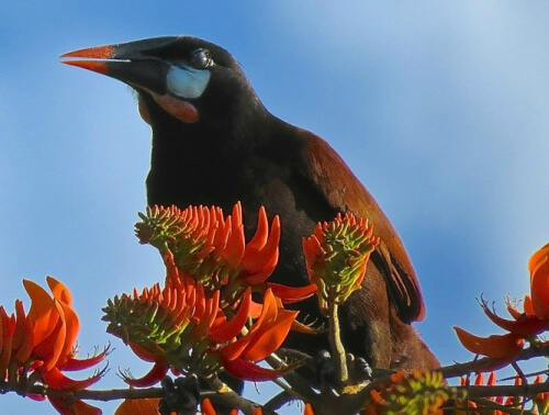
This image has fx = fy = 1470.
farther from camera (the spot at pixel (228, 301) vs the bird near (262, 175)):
The bird near (262, 175)
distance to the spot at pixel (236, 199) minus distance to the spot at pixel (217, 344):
28.5 cm
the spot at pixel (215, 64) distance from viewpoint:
79.3 cm
